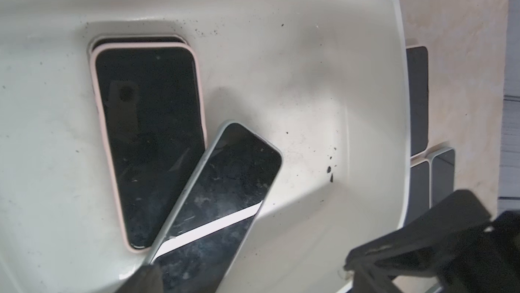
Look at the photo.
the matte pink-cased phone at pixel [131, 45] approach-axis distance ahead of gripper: 5 in
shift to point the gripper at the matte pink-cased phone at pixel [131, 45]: left by 4 in / up by 2 in
